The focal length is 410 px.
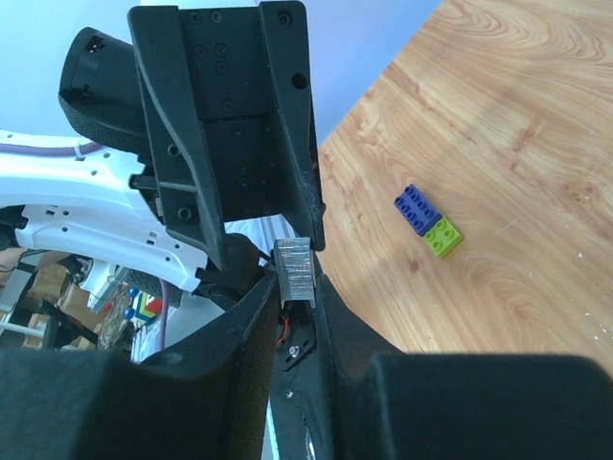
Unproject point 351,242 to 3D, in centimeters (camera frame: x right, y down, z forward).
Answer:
(5.9, 1.7, 54.9)

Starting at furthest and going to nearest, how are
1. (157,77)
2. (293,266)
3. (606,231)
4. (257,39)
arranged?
(606,231), (257,39), (157,77), (293,266)

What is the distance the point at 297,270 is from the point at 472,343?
27.4 centimetres

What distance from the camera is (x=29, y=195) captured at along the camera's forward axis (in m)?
0.363

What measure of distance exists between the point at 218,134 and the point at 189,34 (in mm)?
45

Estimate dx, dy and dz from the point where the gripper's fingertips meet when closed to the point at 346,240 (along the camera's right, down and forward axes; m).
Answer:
(0.057, -0.005, 0.409)

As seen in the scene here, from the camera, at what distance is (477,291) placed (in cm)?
37.7

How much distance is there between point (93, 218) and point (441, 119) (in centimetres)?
42.3

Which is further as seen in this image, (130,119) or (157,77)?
(130,119)

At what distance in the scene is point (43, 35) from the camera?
596mm

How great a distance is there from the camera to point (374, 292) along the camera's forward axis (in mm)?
478

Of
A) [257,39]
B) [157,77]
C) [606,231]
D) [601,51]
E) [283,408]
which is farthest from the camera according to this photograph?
[283,408]

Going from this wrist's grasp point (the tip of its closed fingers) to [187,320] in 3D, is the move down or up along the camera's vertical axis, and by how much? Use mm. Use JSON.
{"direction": "down", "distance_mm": 167}

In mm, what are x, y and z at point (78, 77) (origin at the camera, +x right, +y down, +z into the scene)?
(-137, -91, 246)

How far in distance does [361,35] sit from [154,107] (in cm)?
59.4

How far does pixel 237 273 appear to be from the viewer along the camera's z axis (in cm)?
50.5

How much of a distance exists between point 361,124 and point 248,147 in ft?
1.587

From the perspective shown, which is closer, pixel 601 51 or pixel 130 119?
pixel 130 119

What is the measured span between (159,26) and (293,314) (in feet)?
1.432

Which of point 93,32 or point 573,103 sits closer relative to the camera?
point 93,32

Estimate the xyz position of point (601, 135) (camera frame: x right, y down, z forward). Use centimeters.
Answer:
(25.4, -8.1, 34.7)

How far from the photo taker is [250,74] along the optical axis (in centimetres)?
19.3

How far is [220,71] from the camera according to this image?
189 millimetres

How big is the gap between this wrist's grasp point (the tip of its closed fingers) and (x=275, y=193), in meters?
0.071

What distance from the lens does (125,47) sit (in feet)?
0.841

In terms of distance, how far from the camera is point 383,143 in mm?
587

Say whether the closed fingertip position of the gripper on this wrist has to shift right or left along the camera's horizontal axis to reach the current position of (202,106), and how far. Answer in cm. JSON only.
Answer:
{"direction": "left", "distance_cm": 4.4}
